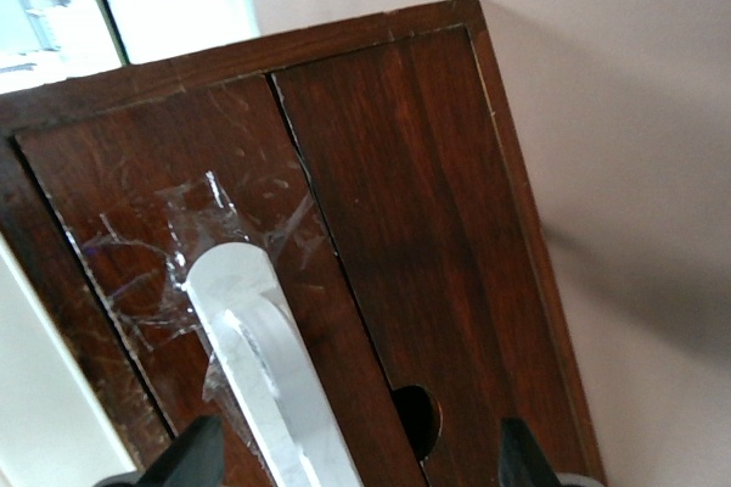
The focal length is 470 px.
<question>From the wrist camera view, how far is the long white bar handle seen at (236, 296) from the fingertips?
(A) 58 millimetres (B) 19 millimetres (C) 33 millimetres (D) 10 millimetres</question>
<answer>(A) 58 millimetres</answer>
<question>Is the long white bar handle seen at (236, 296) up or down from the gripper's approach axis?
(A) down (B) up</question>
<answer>(B) up</answer>
